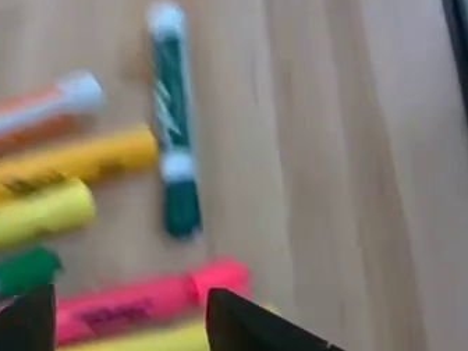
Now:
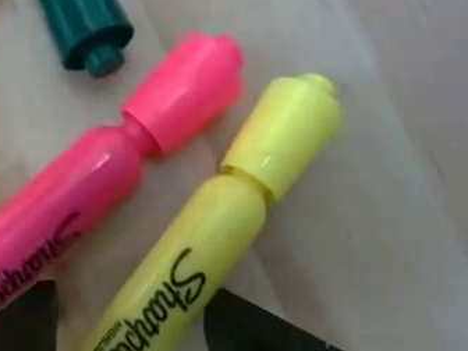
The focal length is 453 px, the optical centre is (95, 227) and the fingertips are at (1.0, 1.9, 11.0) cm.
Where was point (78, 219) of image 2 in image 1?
[150, 307]
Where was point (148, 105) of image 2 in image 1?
[201, 277]
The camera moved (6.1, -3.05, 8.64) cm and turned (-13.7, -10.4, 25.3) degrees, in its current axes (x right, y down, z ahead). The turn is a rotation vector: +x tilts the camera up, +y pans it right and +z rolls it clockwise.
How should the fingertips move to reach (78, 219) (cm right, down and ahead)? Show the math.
In image 1: (150, 307)
Lens distortion: small
With the camera's turn undone = (150, 307) rotated by (13.7, 10.4, -25.3) degrees = (240, 151)
Parallax in x = 240 - 78 = 162 px
Pixels from centre = 240 - 95 = 145 px
Depth = (focal length · move right - pixels from centre · move ahead) / parallax = (453 · 6.1 - 145 · 8.64) / 162 = (2763.3 - 1252.8) / 162 = 1510.5 / 162 = 9.3 cm
Right of the camera = (x - centre x) · depth / focal length = (78 - 95) · 9.3 / 453 = -0.3 cm
Down from the camera = (y - centre y) · depth / focal length = (219 - 227) · 9.3 / 453 = -0.2 cm
From the fingertips = (right, down, depth) - fingertips = (-0.3, -0.2, 9.3) - (1.0, 1.9, 11.0) = (-1.3, -2.1, -1.7) cm
If I closed now, would that point be between the fingertips? no
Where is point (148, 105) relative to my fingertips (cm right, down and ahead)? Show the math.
In image 1: (201, 277)
Lens distortion: small
With the camera's turn undone = (201, 277) rotated by (13.7, 10.4, -25.3) degrees = (280, 98)
Parallax in x = 280 - 148 = 132 px
Pixels from centre = 280 - 95 = 185 px
Depth = (focal length · move right - pixels from centre · move ahead) / parallax = (453 · 6.1 - 185 · 8.64) / 132 = (2763.3 - 1598.4) / 132 = 1164.9 / 132 = 8.8 cm
Right of the camera = (x - centre x) · depth / focal length = (148 - 95) · 8.8 / 453 = 1.0 cm
Down from the camera = (y - centre y) · depth / focal length = (105 - 227) · 8.8 / 453 = -2.4 cm
From the fingertips = (right, down, depth) - fingertips = (1.0, -2.4, 8.8) - (1.0, 1.9, 11.0) = (0.0, -4.3, -2.2) cm
If I closed now, would that point be between the fingertips? no
